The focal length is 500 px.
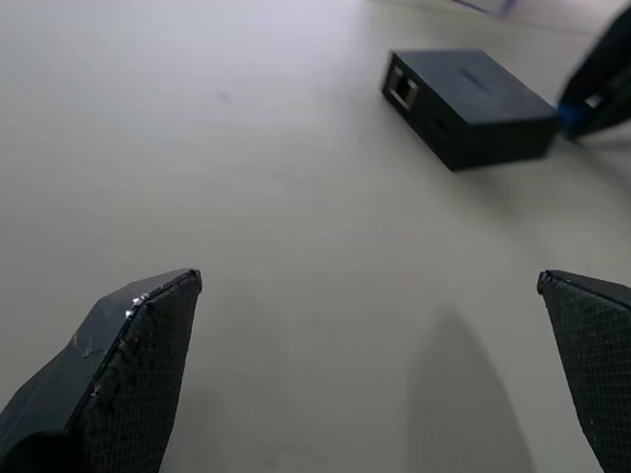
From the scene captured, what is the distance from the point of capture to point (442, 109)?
0.583ft

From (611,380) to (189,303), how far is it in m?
0.073

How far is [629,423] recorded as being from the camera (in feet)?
0.231

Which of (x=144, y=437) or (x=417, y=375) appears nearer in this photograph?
(x=144, y=437)

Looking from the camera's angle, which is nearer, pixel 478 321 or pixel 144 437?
pixel 144 437

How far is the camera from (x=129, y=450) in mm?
67

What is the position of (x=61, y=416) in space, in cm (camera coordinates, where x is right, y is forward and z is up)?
(-2.9, 5.7, -2.1)

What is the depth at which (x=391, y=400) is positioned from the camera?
111 millimetres

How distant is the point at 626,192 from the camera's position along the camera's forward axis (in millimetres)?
193

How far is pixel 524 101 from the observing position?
0.186 meters

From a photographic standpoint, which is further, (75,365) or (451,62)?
(451,62)

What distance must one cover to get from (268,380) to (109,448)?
48 mm

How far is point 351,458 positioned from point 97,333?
0.192ft

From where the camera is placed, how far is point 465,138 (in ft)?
0.561

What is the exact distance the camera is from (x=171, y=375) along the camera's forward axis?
8.3cm

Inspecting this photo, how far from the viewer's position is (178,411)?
0.097m

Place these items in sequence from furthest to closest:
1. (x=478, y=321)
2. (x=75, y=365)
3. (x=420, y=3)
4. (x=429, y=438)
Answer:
(x=420, y=3) → (x=478, y=321) → (x=429, y=438) → (x=75, y=365)

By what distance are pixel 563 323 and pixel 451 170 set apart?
0.321 feet

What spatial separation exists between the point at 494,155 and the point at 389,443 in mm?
120

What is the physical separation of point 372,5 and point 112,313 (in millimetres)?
251

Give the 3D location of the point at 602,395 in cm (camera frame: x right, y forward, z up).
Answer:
(4.6, 7.8, -2.6)

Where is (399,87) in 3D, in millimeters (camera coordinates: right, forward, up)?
(33, 196, 59)

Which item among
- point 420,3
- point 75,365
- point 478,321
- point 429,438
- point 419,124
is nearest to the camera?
point 75,365
